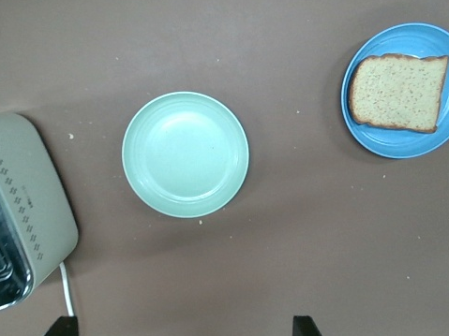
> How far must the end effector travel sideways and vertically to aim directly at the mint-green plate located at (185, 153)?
left by 2.9cm, up by 7.7cm
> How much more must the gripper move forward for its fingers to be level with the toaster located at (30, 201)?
32.4cm
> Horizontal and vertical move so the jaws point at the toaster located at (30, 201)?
left by 23.2cm, up by 1.3cm
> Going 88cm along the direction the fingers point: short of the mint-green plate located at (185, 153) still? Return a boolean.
false
